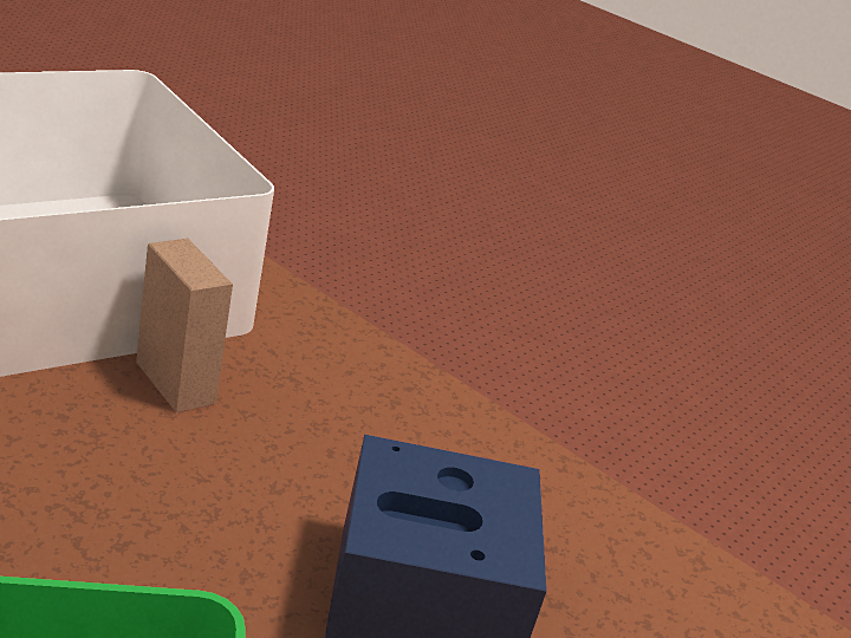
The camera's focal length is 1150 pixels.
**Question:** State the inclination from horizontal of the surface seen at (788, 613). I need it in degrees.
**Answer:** 0 degrees

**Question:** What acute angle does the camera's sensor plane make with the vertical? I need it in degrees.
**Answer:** 30 degrees

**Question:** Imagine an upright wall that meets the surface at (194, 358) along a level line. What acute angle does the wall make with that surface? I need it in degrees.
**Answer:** 0 degrees

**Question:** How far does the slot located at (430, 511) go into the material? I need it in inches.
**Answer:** 0.5 in

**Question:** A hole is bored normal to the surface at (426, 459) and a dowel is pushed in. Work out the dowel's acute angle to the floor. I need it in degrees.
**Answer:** 90 degrees

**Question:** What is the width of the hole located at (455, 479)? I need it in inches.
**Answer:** 0.7 in

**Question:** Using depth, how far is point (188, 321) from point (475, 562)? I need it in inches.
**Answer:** 8.7 in

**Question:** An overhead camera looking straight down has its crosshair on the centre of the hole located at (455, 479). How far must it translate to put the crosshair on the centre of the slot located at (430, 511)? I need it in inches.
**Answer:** 1.2 in

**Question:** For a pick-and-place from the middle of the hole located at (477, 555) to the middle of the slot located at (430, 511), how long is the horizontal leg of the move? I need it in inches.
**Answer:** 1.3 in

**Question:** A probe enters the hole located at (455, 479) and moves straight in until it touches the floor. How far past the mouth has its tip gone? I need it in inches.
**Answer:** 0.2 in

